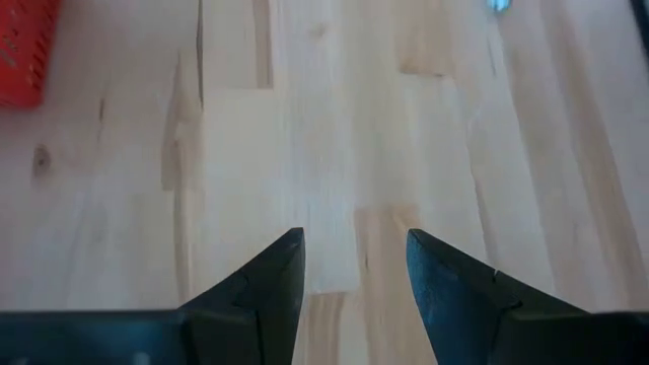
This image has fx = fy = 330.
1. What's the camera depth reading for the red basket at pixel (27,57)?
Around 16.0 cm.
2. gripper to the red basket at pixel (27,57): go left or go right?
Left.
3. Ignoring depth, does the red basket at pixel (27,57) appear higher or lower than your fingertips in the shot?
Higher.
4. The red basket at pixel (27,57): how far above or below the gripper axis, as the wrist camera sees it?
6.0 cm up.
